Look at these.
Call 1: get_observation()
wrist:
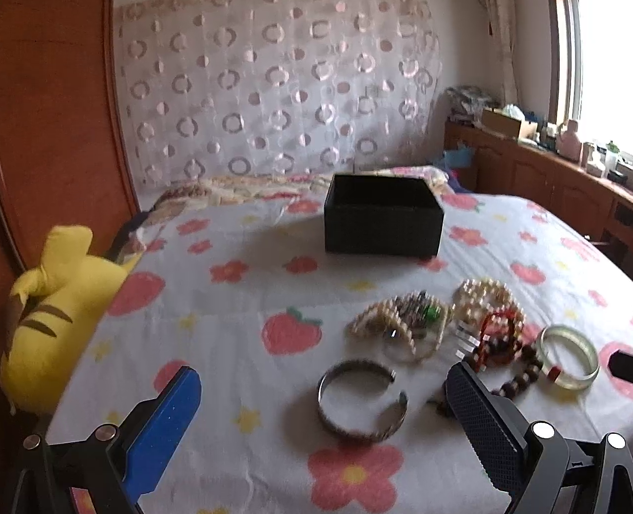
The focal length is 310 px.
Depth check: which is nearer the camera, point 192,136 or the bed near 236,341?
The bed near 236,341, by the look of it.
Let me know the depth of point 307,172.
Its depth is about 219 cm.
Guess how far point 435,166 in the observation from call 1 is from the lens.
It's about 188 cm away.
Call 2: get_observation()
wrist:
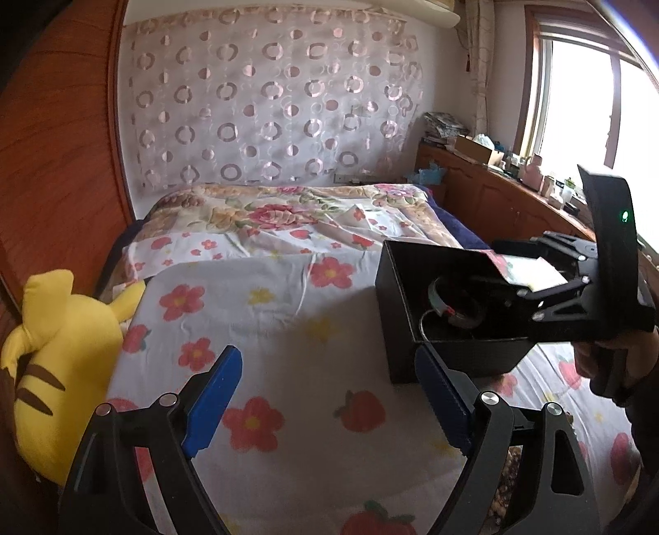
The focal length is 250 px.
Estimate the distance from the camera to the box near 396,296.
I'd estimate 20 cm.
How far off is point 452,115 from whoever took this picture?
Depth: 177 cm.
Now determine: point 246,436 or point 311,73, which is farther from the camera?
Looks like point 311,73.
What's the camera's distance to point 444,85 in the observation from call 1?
About 193 cm from the camera.
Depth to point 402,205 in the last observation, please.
Roughly 115 cm.
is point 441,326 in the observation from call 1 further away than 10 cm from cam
yes
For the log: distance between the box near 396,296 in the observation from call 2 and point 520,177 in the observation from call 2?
Straight line: 184 cm.
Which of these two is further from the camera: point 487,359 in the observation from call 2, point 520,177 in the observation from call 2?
The more distant is point 520,177 in the observation from call 2.
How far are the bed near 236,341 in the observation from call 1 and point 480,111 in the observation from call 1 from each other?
It's about 226 cm.
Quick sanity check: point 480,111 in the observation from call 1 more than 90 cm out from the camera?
yes
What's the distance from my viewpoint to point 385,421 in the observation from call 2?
The camera is 16 cm from point 385,421 in the observation from call 2.
